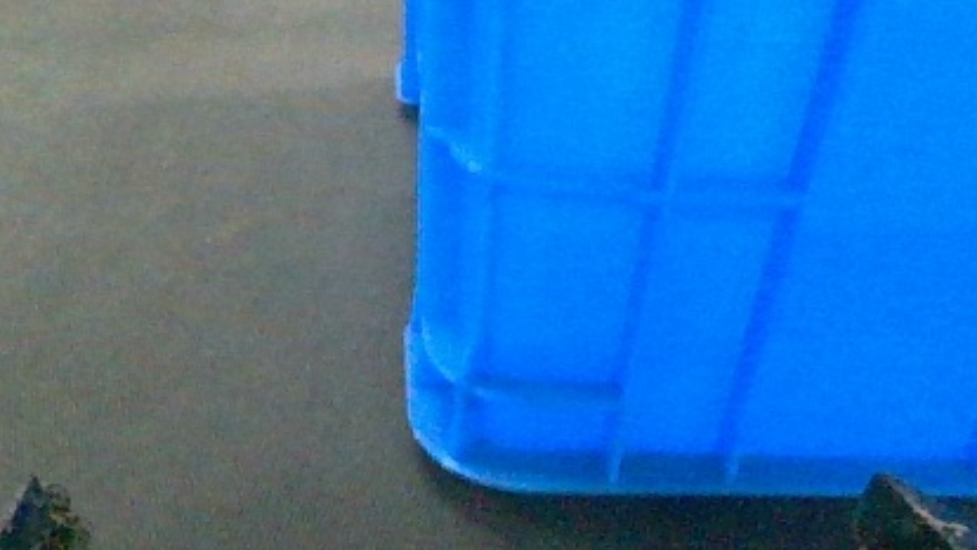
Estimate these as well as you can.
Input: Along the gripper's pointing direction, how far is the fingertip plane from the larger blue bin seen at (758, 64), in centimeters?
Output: 11.0 centimeters in the pointing direction.
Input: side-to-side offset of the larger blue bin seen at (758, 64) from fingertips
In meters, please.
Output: Probably 0.066 meters right.
